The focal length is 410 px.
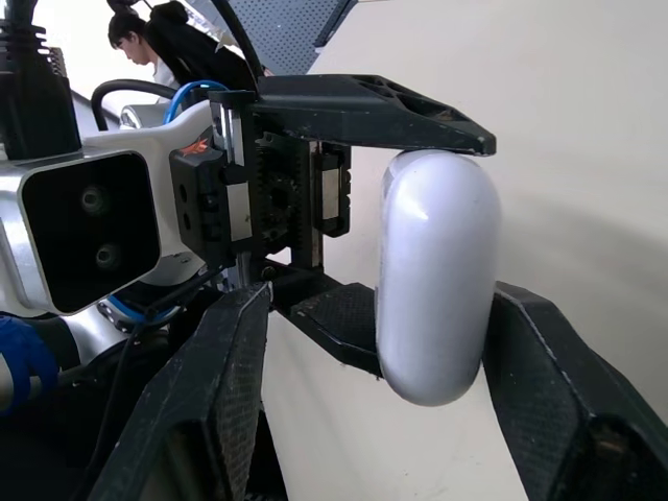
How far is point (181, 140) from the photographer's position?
0.153m

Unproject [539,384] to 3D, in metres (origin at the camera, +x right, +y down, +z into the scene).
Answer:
(0.034, 0.021, 0.067)

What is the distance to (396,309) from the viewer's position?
0.078 metres

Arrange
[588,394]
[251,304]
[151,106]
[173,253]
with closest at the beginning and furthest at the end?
[588,394] < [251,304] < [173,253] < [151,106]

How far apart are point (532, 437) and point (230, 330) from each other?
2.18 inches

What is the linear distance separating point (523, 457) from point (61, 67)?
0.522 ft

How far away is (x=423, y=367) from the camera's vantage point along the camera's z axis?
0.254ft

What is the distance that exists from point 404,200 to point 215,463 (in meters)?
0.053

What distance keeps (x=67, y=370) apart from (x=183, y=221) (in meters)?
0.237

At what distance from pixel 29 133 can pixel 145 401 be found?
97 millimetres

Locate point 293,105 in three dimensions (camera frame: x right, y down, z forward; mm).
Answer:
(-11, -43, 116)

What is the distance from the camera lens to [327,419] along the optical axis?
288 mm

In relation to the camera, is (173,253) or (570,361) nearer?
(570,361)

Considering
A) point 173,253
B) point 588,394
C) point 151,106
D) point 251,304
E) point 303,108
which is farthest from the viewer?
point 151,106

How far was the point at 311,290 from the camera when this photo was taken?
0.158 m

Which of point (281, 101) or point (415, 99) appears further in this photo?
point (281, 101)

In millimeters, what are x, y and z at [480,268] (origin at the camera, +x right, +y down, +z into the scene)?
(26, 2, 73)

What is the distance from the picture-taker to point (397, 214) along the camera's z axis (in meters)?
0.074

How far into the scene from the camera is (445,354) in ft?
0.251

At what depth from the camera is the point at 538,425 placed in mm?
67

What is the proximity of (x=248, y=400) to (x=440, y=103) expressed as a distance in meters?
0.075

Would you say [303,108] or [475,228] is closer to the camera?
[475,228]

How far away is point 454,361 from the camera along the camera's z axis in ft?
0.254
